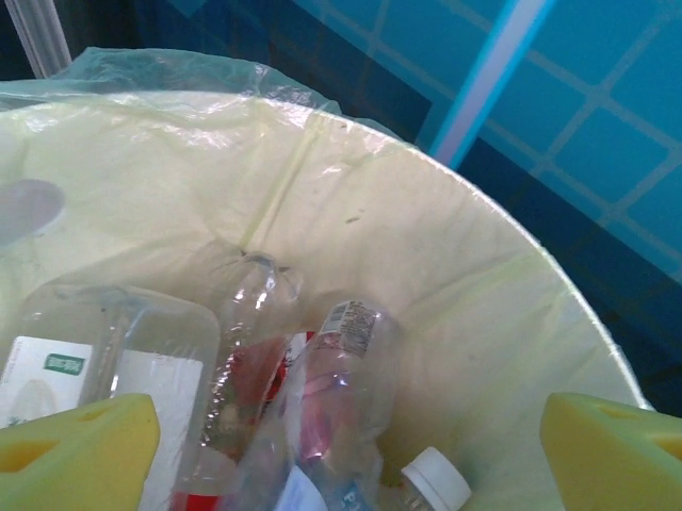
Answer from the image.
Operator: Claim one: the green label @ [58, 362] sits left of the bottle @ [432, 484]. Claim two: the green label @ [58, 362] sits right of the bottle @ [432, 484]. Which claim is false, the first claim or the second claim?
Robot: The second claim.
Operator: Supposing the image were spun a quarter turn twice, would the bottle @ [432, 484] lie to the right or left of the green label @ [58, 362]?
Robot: Left.
